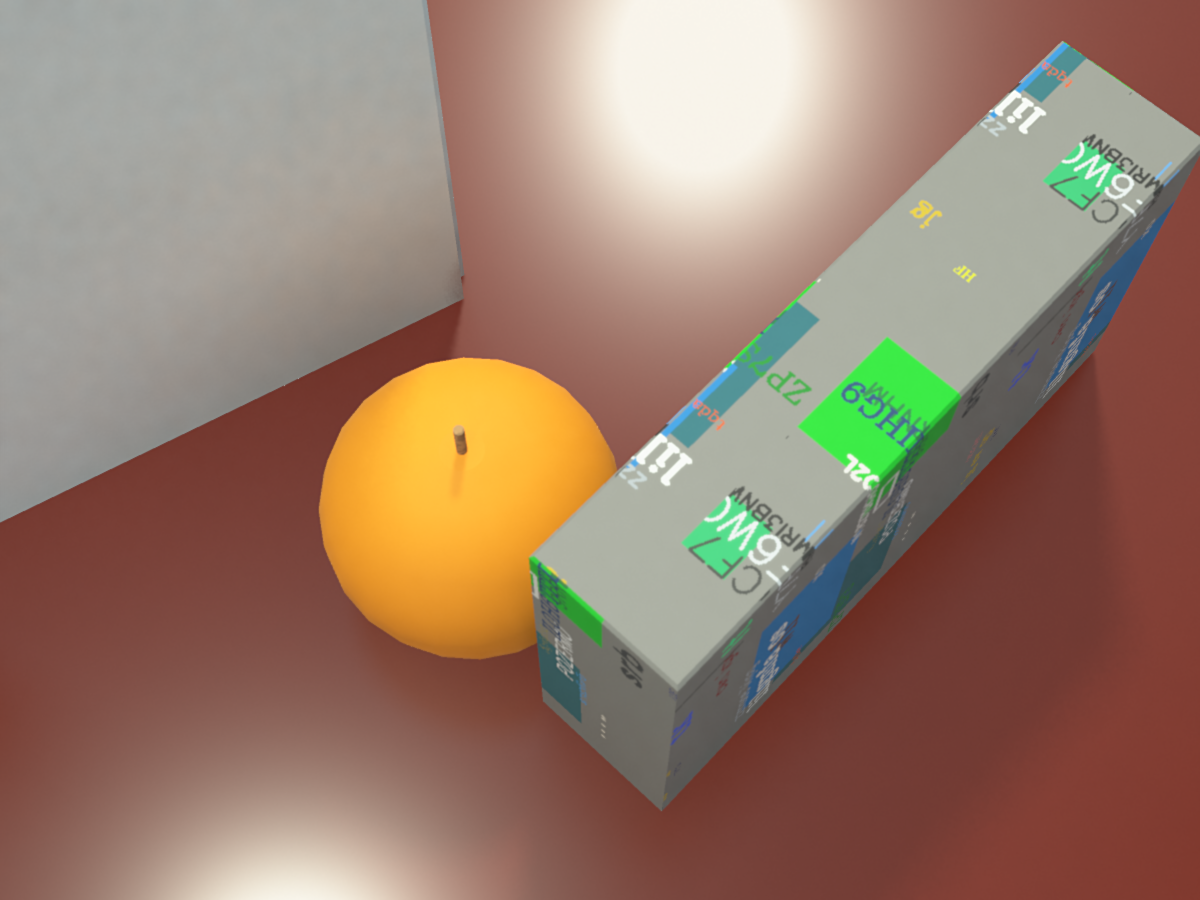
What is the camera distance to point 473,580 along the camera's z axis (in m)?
0.388

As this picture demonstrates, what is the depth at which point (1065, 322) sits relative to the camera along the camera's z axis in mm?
400

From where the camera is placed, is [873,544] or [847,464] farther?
[873,544]

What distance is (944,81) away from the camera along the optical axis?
510 mm

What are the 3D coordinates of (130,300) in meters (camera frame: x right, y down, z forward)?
(-0.106, -0.034, 0.402)

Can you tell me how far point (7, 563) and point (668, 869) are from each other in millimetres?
182

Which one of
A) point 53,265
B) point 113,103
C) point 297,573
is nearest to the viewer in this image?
point 113,103

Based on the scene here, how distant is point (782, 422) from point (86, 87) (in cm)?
14.9

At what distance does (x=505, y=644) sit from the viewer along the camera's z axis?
1.326 feet

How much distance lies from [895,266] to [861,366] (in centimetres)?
2.5

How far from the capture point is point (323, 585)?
446mm

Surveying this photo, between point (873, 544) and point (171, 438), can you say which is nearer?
point (873, 544)

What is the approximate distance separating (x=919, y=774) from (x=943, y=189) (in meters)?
0.141

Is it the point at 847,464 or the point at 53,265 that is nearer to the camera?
the point at 847,464

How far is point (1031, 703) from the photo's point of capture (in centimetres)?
43.3

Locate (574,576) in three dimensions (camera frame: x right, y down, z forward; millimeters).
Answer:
(-5, 24, 342)

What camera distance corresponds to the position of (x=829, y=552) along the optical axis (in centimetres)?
36.1

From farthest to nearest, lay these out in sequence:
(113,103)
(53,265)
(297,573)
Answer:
(297,573), (53,265), (113,103)

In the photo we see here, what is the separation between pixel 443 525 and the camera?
385 mm

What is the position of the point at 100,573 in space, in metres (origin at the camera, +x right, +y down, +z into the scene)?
(-0.126, 0.031, 0.447)

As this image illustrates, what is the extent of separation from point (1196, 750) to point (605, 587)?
0.173m

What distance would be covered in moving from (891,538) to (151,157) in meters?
0.186

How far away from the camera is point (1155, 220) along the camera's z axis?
1.321 feet
